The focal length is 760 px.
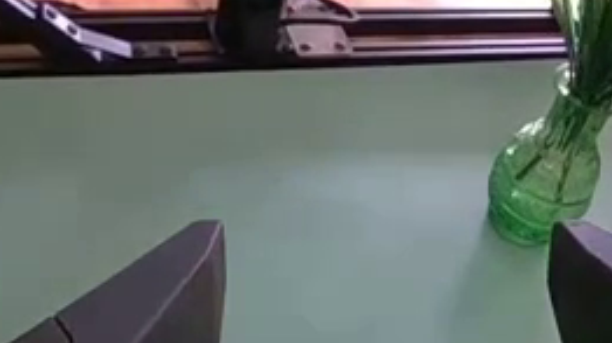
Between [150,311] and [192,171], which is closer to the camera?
[150,311]

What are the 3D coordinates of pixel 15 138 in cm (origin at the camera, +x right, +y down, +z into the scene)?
(-20.4, -2.4, 54.1)

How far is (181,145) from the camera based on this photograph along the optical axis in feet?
1.85

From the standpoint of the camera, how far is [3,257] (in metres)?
0.48

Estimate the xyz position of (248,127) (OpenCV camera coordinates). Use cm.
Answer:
(-4.3, -3.5, 58.8)

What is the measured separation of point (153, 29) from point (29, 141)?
0.501ft

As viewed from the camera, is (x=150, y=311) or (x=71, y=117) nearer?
(x=150, y=311)

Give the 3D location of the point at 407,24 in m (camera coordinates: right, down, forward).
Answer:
(0.096, -0.139, 0.704)

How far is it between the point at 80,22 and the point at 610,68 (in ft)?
1.36

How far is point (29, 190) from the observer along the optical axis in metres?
0.51

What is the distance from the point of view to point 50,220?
1.645ft

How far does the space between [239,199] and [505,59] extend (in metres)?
0.31

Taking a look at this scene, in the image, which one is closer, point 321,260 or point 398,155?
point 321,260

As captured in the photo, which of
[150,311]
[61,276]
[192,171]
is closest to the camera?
[150,311]

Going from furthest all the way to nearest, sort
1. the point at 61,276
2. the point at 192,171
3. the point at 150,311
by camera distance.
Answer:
the point at 192,171
the point at 61,276
the point at 150,311

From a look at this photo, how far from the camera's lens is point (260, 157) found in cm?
57.0

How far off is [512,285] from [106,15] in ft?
1.29

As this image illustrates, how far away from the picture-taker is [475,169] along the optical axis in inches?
23.54

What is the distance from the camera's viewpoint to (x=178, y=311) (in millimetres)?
82

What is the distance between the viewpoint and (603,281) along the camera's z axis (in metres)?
0.09

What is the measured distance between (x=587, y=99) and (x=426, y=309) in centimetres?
17.1

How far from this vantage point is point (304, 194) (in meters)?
0.55

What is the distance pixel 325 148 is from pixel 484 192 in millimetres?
128
